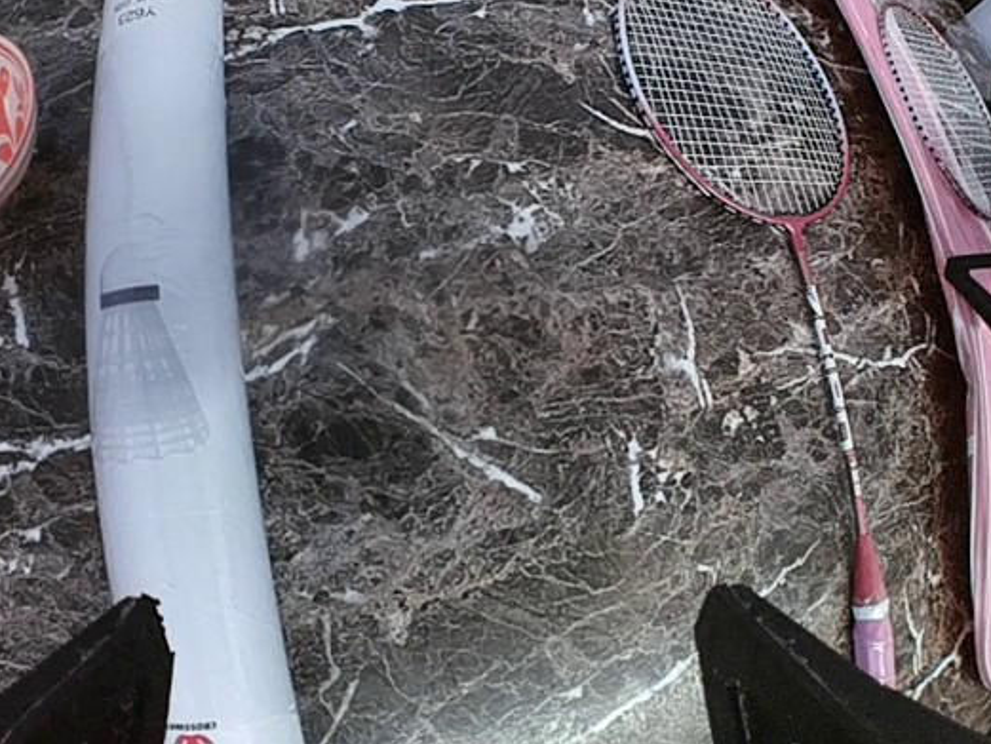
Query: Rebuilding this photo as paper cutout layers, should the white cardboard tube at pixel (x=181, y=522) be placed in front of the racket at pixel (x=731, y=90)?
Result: Yes.
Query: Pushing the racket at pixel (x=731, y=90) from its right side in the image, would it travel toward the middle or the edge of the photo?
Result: The middle.
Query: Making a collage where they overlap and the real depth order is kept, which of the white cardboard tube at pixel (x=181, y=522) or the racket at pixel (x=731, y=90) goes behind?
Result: The racket.
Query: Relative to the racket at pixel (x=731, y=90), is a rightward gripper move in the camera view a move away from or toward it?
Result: Toward.
